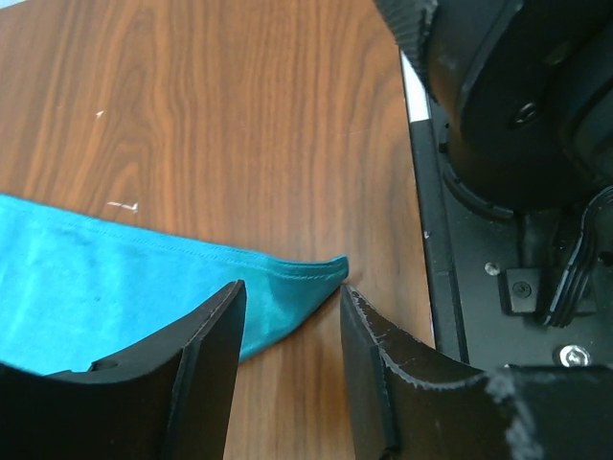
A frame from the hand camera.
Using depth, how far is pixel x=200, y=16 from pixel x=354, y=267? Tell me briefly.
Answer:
About 8.7 inches apart.
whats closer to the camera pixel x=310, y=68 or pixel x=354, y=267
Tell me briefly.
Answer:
Closer: pixel x=354, y=267
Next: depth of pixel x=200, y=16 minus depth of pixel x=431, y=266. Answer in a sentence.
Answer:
That's about 4.0 inches.
